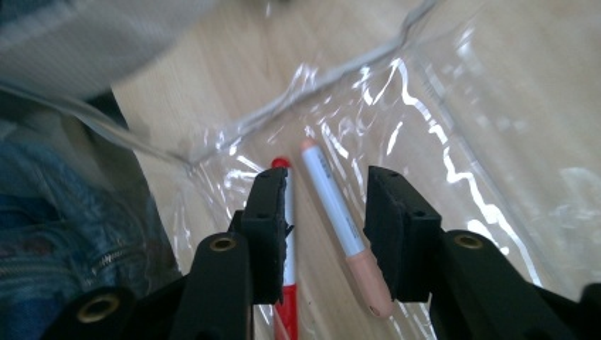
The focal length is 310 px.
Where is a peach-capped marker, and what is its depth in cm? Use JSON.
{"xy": [339, 218], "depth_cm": 21.4}
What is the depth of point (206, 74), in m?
0.257
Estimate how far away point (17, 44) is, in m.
0.071
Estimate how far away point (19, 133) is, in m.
0.309
